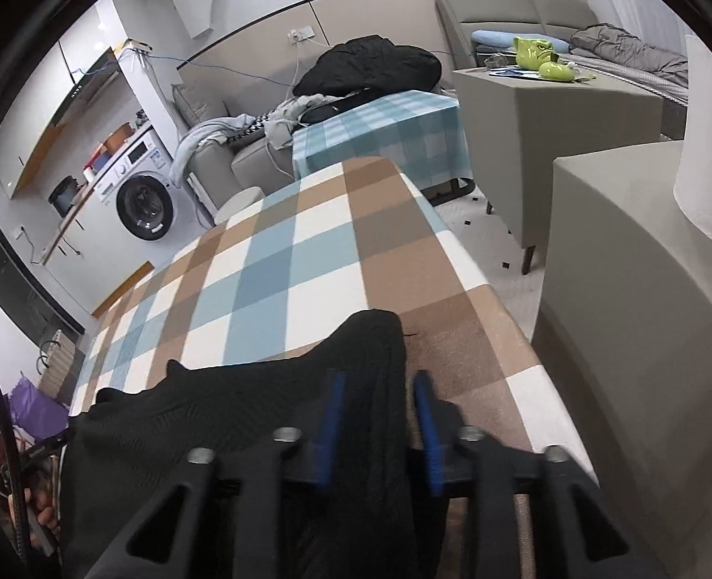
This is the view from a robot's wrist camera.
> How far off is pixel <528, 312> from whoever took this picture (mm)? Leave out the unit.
632
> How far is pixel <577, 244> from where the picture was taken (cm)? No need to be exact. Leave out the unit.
17
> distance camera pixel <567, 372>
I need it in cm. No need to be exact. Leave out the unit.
23
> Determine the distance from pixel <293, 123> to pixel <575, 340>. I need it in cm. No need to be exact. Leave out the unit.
140
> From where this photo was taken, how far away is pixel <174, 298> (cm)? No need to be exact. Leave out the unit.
35
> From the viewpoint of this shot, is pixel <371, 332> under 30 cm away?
Yep.
